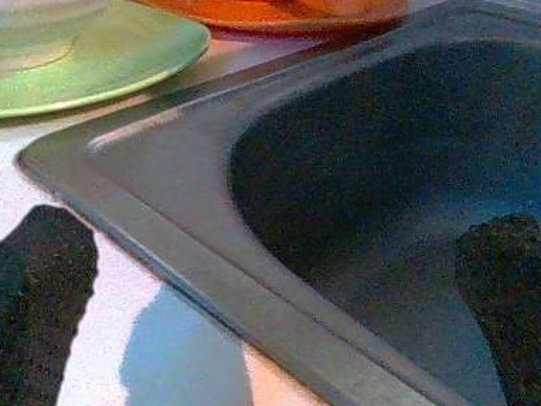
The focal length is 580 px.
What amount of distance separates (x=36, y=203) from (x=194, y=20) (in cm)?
20.6

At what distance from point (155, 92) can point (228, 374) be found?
0.580 ft

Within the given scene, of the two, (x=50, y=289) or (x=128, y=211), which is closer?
(x=50, y=289)

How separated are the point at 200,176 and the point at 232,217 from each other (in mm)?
29

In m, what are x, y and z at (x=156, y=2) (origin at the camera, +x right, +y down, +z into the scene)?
(-0.082, -0.145, 0.402)

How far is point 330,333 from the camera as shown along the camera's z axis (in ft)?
0.536

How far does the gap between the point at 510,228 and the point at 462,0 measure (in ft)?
1.442

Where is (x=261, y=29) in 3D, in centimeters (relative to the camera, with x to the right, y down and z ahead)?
(-0.6, -11.1, 36.1)

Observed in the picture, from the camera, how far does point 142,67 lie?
28.7 centimetres

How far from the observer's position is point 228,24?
0.362 m

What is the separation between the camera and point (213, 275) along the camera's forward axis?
180 millimetres

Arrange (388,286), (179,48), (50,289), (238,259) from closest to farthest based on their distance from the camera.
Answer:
(50,289) < (238,259) < (179,48) < (388,286)

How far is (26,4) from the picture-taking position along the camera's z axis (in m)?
0.249

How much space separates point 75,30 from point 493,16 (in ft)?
1.061

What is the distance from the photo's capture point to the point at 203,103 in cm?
28.3

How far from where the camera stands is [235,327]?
0.534 feet

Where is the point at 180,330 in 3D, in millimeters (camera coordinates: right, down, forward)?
(-26, 36, 162)

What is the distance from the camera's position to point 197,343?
0.519 feet

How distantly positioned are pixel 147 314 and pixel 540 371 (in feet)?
0.372

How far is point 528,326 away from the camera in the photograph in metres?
0.082

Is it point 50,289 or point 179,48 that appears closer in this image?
point 50,289

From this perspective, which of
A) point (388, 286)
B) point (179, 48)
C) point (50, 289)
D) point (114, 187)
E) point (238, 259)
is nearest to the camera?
point (50, 289)

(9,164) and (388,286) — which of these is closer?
(9,164)
